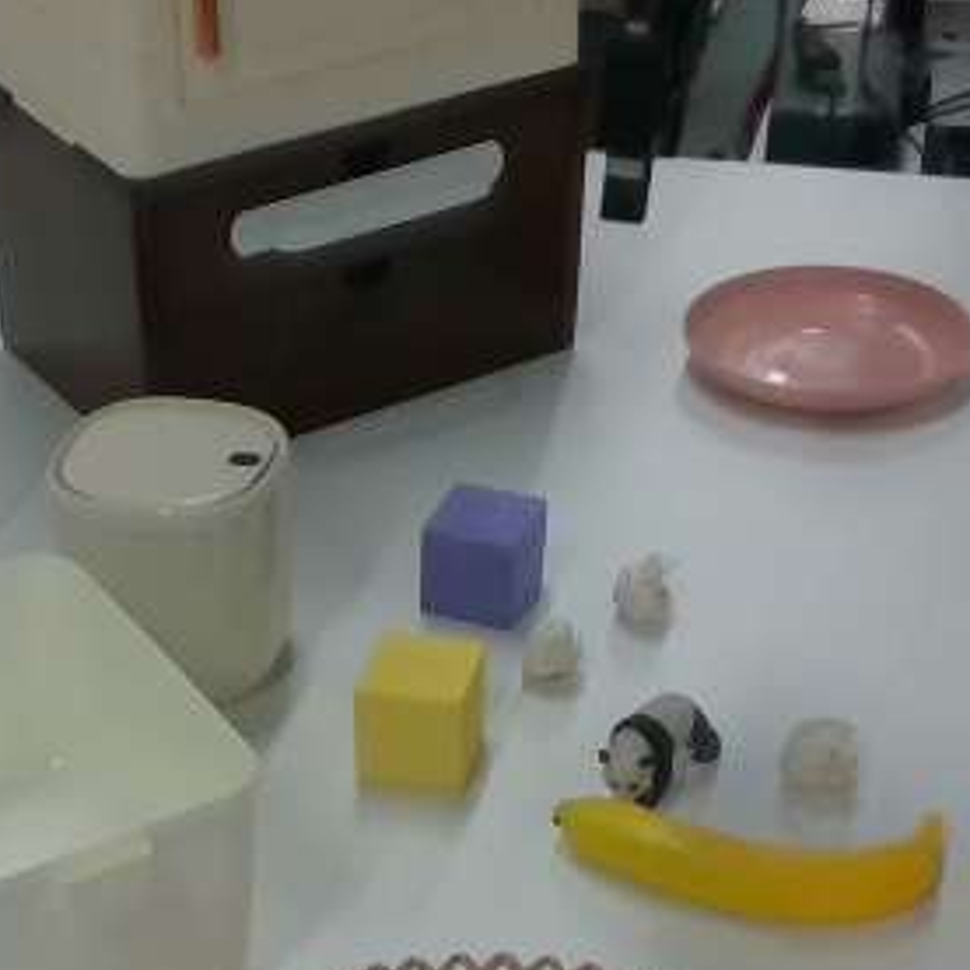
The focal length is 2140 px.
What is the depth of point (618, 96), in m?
0.961
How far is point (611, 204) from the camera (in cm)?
101.4
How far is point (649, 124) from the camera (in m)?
0.964
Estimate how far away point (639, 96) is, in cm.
95.8
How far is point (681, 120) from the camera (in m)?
1.068
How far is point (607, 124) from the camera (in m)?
0.971
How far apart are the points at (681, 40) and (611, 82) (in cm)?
4.8
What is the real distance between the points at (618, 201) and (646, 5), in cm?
9.1
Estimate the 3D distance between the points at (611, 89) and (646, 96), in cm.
1.6
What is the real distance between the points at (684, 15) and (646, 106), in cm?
5.4
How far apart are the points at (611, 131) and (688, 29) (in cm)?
5.9
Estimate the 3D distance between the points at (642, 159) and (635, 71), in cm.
5.1
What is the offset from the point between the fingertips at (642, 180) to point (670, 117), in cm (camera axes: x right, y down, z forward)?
1.7, -3.5, 1.4
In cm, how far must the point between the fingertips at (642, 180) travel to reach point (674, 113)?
4.3
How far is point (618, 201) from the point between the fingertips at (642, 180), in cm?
5.1
